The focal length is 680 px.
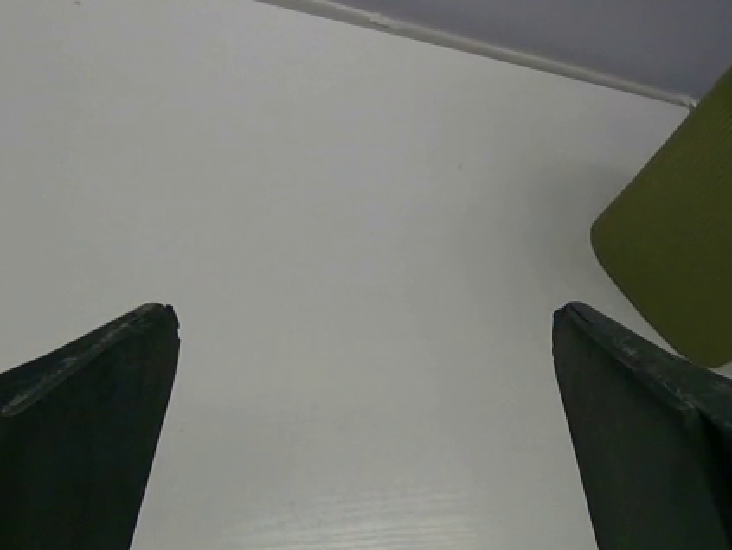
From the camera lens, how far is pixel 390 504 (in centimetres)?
45.6

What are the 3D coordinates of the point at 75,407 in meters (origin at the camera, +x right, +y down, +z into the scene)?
(-0.044, 0.020, 0.106)

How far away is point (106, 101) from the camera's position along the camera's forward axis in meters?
0.541

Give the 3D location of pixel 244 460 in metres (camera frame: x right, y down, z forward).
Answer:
(-0.076, 0.116, 0.433)

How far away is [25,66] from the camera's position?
52.8cm

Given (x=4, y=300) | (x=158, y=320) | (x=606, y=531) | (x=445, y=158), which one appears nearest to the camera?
(x=606, y=531)

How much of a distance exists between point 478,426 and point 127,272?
0.278 metres

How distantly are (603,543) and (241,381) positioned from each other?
0.365 metres

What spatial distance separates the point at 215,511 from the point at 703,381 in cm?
36.7

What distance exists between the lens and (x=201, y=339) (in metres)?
0.465

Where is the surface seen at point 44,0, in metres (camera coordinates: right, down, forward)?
(-0.274, -0.234, 0.572)

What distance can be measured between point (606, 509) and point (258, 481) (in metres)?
0.344

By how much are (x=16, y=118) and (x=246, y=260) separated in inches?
7.79

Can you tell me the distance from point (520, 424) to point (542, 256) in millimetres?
183

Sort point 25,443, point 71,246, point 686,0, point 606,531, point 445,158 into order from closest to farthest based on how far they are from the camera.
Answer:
point 25,443 < point 606,531 < point 71,246 < point 445,158 < point 686,0

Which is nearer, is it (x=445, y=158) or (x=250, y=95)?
(x=250, y=95)

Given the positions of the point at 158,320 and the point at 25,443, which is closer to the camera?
the point at 25,443

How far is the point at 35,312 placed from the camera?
431 mm

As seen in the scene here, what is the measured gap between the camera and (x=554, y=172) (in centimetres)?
72.8

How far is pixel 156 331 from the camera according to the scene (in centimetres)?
14.0

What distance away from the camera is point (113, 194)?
497 millimetres

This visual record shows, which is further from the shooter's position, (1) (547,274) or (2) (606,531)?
(1) (547,274)

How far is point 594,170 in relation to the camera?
761mm
